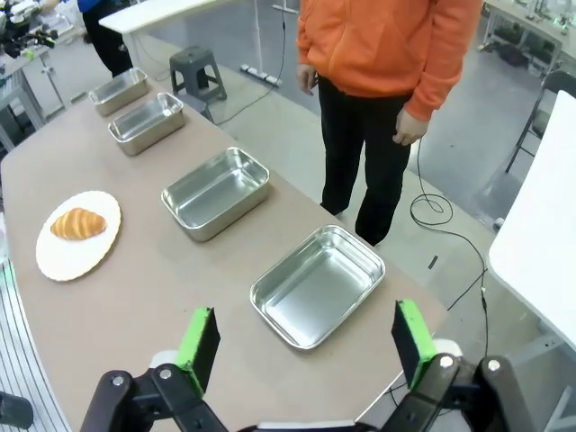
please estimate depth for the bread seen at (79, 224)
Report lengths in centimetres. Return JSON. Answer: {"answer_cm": 55}
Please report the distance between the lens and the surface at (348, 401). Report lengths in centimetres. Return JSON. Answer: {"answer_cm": 40}
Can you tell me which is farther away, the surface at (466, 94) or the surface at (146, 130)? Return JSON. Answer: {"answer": "surface at (466, 94)"}
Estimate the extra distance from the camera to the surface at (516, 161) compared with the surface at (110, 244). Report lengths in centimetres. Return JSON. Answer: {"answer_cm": 139}
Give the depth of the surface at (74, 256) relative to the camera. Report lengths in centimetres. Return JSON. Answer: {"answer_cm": 54}
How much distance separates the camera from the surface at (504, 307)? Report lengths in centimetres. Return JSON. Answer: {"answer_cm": 133}
